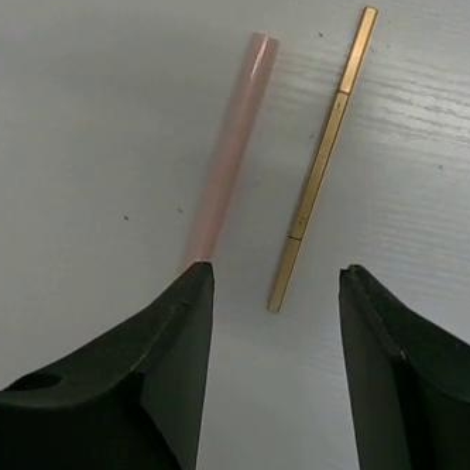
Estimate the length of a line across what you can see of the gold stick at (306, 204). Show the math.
True size ≈ 15.4 cm
Opposite edges: (271, 311), (372, 7)
Size in pixels = √((372 - 271)² + (311 - 7)²) = 320 px
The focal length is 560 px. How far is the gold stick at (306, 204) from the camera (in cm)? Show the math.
Depth = focal length × true size / size in pixels = 560 × 15.4 / 320 = 26.9 cm
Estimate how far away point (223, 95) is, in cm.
26.8
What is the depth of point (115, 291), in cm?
28.9
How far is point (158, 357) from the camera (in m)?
0.08
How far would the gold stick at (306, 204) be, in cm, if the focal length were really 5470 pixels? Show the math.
Depth = focal length × true size / size in pixels = 5470 × 15.4 / 320 = 263.2 cm
